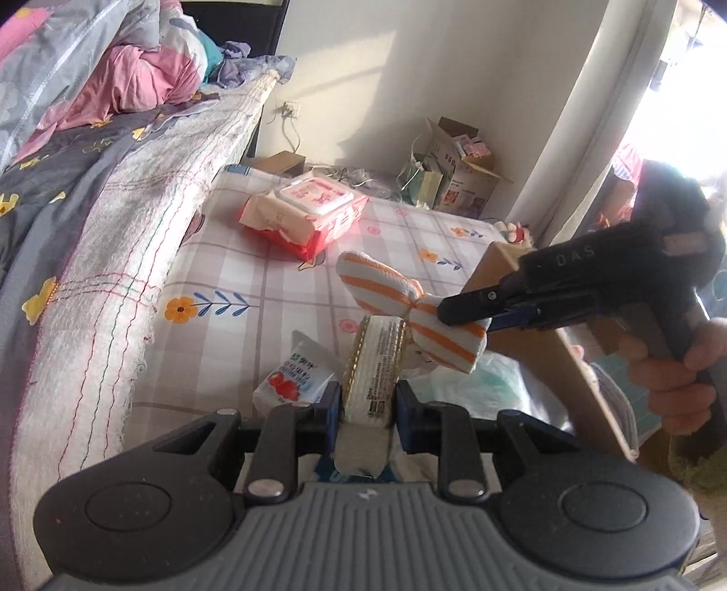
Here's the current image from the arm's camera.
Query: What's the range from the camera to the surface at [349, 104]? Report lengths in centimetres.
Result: It's 162.0 cm away.
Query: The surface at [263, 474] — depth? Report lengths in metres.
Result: It's 0.062 m away.
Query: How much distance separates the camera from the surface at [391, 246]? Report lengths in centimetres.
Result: Depth: 51.0 cm.
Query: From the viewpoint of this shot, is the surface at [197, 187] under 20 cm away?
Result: no
